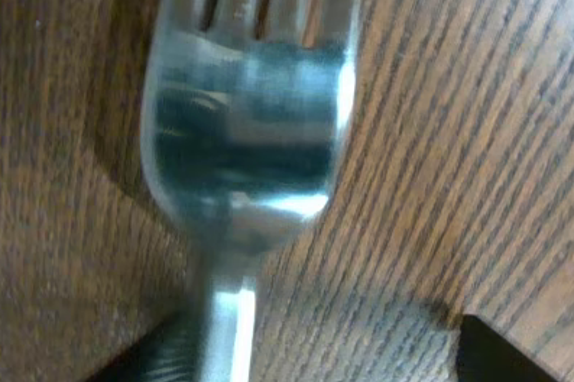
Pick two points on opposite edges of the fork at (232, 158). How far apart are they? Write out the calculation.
Physical size ≈ 3.3 cm
Opposite edges: (140, 148), (336, 170)
Apparent size = sqrt((336 - 140)^2 + (170 - 148)^2) = 197 px
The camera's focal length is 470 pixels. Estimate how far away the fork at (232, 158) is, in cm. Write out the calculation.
Distance = focal length * physical size / apparent size = 470 * 3.3 / 197 = 7.9 cm
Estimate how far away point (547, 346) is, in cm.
10.3
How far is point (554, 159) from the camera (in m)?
0.086
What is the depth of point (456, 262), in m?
0.093
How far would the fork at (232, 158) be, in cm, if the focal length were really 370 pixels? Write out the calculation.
Distance = focal length * physical size / apparent size = 370 * 3.3 / 197 = 6.2 cm
